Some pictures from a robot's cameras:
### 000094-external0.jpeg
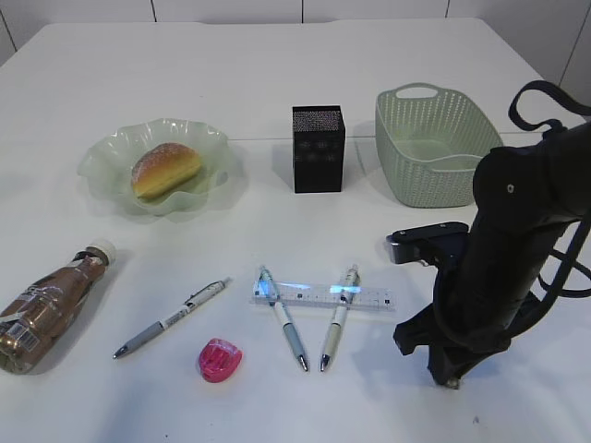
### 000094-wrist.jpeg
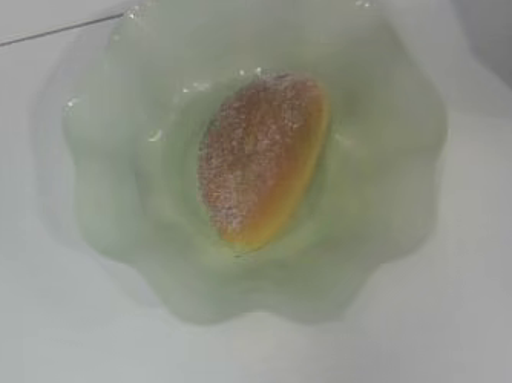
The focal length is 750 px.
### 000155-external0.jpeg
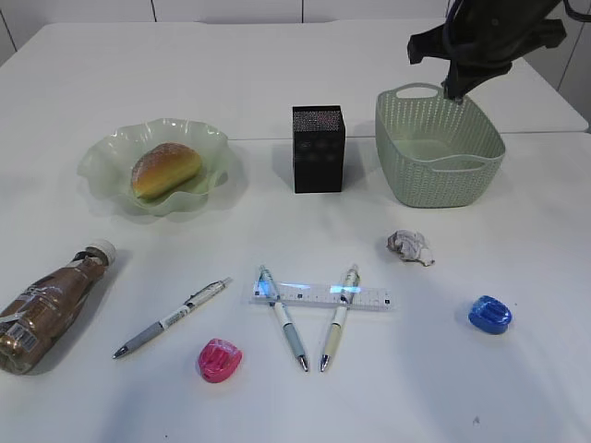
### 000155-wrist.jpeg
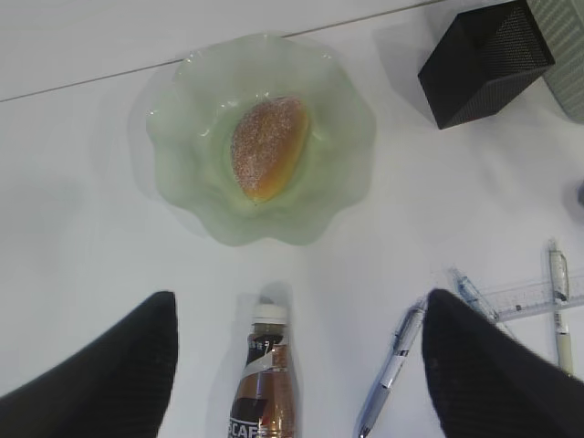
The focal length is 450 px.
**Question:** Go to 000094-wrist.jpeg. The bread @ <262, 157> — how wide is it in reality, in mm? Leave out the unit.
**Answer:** 68

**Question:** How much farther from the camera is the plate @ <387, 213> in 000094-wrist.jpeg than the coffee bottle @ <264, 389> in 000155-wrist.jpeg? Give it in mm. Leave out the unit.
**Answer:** 69

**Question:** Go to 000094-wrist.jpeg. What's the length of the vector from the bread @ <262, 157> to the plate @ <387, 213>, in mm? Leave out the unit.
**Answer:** 88

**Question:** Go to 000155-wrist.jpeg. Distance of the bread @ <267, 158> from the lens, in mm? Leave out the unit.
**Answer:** 415

